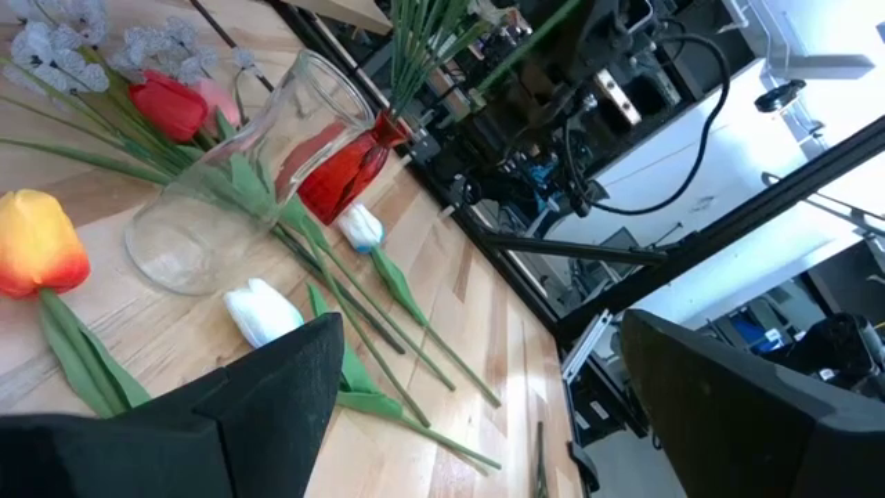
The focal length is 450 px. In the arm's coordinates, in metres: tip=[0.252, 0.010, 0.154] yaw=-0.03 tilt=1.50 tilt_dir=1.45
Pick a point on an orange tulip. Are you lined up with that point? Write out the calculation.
Orange tulip: pixel (33, 242)
Spot straight below the gripper: below the image
Error right in the image ≈ -0.105 m
Error up in the image ≈ 0.070 m
Image right, in the arm's axes = (cos(yaw), sin(yaw)) = (cos(-0.03), sin(-0.03)) = (1.000, -0.030)
Image up, in the arm's axes = (-sin(yaw), cos(yaw)) = (0.030, 1.000)
Move = error right × image right + error up × image up = -0.105 × (1.000, -0.030) + 0.070 × (0.030, 1.000) = (-0.103, 0.073) m
New position = tip + move = (0.252, 0.010) + (-0.103, 0.073) = (0.149, 0.083) m
Distance to move = √((-0.103)² + 0.073²) = 0.126 m
Lined up (within 0.02 m)? 0.126 ≥ 0.02, so no
